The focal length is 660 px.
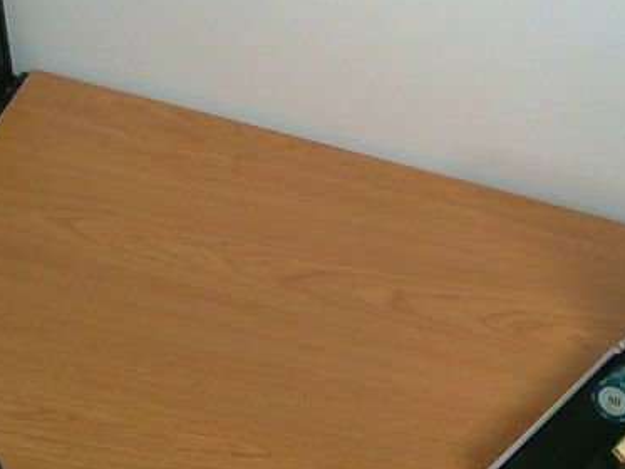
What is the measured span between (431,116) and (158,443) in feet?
1.45

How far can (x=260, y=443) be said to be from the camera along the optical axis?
49.5 cm

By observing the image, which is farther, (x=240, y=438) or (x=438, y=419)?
(x=438, y=419)

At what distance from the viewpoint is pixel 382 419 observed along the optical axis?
0.53m

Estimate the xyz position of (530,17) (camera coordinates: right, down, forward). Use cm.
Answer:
(20.5, -20.4, 62.6)

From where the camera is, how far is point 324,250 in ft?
2.10

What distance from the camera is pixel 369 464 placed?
0.50 meters

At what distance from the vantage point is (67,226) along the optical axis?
0.58 metres

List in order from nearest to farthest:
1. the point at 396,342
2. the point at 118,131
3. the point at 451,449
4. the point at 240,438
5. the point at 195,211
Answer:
the point at 240,438 → the point at 451,449 → the point at 396,342 → the point at 195,211 → the point at 118,131

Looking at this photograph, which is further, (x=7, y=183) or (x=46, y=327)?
(x=7, y=183)

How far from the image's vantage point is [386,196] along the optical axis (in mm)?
712

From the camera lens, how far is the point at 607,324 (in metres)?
0.67

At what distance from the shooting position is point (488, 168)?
757 millimetres

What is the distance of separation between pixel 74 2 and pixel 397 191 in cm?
38.6

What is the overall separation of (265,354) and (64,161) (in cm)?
27.9

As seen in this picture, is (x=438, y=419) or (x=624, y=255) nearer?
(x=438, y=419)

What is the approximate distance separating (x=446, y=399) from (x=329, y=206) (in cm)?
23.1

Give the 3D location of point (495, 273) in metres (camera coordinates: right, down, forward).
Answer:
(0.188, 0.041, 0.676)

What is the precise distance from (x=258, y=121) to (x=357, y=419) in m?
0.36

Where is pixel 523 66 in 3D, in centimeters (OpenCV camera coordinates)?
(21.1, -16.8, 66.2)

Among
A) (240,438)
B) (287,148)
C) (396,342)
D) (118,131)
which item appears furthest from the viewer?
(287,148)

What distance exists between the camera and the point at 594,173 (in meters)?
0.75

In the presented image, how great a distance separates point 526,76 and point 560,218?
0.18 m
